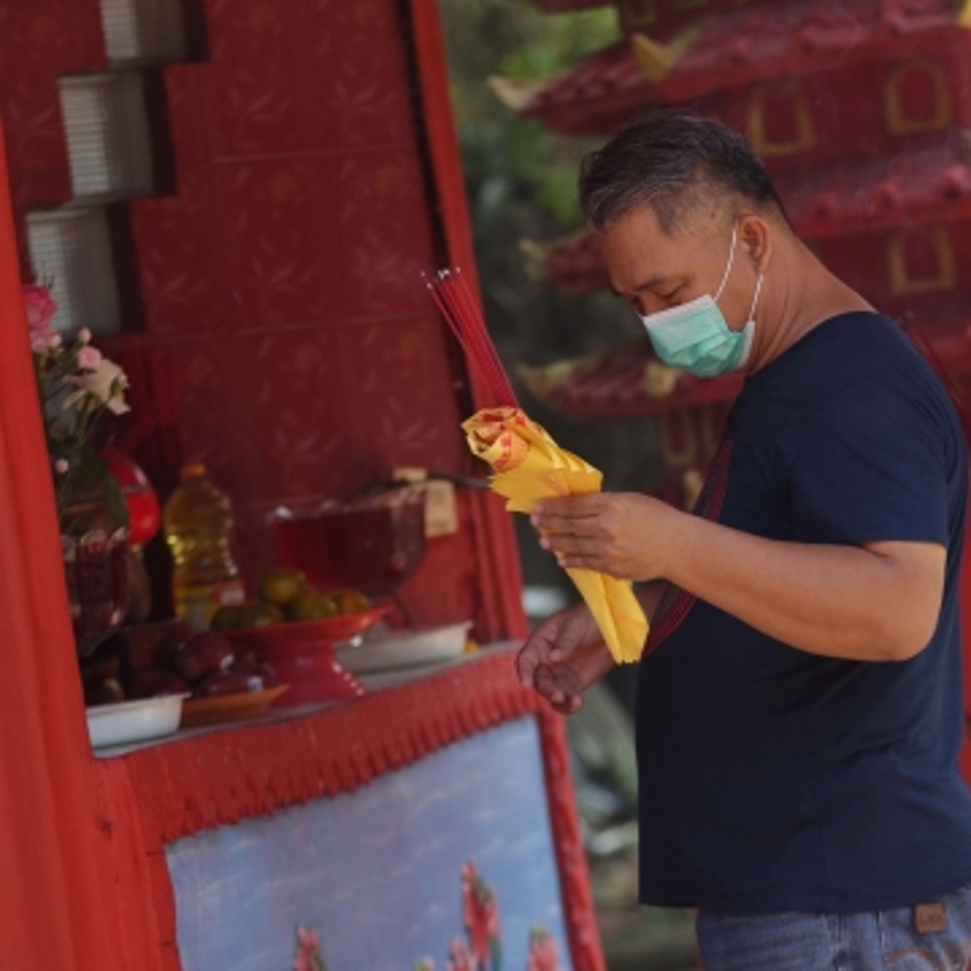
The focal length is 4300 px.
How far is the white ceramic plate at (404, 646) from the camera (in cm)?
730.9
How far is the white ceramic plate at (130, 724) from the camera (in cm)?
494.5
